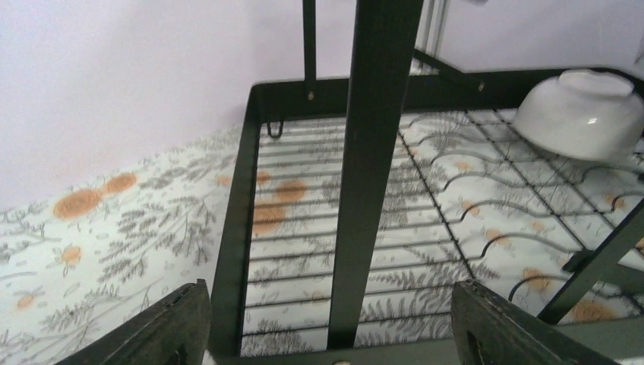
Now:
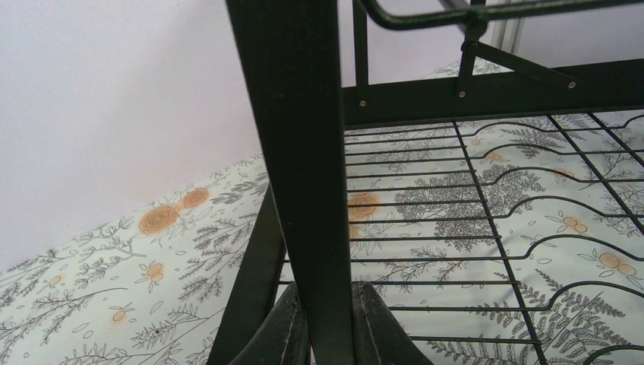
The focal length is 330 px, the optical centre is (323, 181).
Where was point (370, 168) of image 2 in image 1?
[302, 158]
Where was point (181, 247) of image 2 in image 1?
[102, 230]
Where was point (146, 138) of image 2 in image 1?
[66, 116]
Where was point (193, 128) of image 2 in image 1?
[120, 110]
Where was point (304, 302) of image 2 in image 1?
on the gripper
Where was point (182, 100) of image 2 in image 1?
[109, 80]
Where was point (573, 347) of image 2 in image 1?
hidden
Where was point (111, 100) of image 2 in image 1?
[23, 72]
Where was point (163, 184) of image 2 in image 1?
[85, 168]
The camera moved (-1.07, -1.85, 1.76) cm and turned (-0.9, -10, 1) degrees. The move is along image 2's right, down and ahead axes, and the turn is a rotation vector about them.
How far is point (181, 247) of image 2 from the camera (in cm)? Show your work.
In image 1: (102, 230)
Lens distortion: small
Without the rotation = (102, 230) rotated by (0.9, 10, -1) degrees = (178, 223)
Parallax in y = 223 − 247 = -24 px
Pixels from centre = 223 − 181 = 42 px
Depth = (focal length × move down − pixels from centre × move ahead) ÷ parallax = (330 × (-1.85) − 42 × 1.76) ÷ (-24) = (-610.5 − 73.92) ÷ (-24) = -684.42 ÷ (-24) = 28.5 cm
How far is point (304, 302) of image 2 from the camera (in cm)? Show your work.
In image 1: it moves with the camera, so can't triangulate
Depth ≈ 7.4 cm
